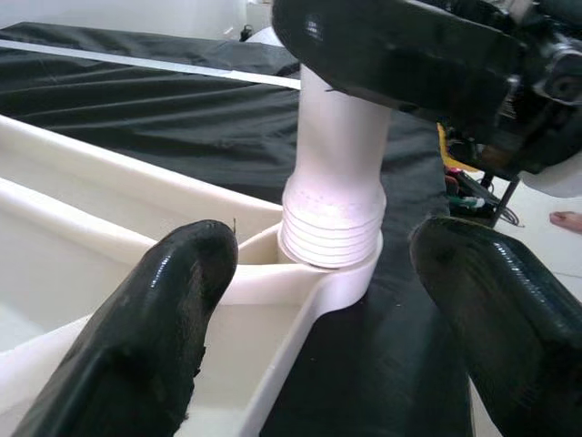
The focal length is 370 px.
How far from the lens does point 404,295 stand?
223mm

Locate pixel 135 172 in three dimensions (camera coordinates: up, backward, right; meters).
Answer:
(0.030, -0.255, -0.109)

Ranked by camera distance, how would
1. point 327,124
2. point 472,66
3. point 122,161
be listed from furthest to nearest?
point 122,161, point 327,124, point 472,66

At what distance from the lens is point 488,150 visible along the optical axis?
105mm

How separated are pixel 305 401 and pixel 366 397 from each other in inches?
1.21

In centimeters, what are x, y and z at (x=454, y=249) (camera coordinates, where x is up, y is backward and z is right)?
(-0.7, -8.1, 3.5)

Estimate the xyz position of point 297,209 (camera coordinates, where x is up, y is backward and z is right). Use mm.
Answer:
(3, -179, 1)

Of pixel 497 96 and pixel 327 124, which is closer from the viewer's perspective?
pixel 497 96

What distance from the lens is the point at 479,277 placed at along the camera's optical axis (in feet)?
0.238

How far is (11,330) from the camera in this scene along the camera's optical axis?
0.577 ft

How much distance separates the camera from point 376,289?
0.226 metres

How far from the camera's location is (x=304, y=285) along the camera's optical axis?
191 mm

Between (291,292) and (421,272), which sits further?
(291,292)

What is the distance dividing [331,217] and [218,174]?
0.482 feet

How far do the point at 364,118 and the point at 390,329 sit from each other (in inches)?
4.79

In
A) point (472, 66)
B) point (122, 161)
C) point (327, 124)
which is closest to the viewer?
point (472, 66)

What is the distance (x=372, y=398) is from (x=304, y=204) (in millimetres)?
100

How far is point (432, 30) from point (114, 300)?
0.275 ft

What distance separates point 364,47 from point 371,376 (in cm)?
16.0

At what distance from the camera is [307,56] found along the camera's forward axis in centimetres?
8.9

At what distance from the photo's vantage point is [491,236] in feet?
0.245

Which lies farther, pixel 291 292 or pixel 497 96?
pixel 291 292

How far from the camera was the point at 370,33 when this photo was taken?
8.1 centimetres
